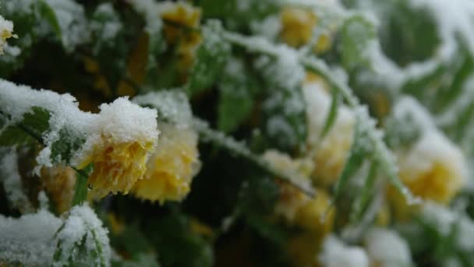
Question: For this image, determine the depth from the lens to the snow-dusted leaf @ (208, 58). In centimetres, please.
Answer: Its depth is about 43.5 centimetres.

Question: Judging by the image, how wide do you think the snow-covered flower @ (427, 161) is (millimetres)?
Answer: Just about 40 millimetres.

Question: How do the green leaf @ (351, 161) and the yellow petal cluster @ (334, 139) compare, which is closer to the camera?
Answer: The green leaf sits closer.

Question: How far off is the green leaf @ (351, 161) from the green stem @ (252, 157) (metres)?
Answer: My estimate is 0.058 metres.

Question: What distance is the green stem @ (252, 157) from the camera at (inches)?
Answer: Maybe 18.4 inches.

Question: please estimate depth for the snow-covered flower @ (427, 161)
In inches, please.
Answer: The camera is 21.7 inches from the snow-covered flower @ (427, 161).

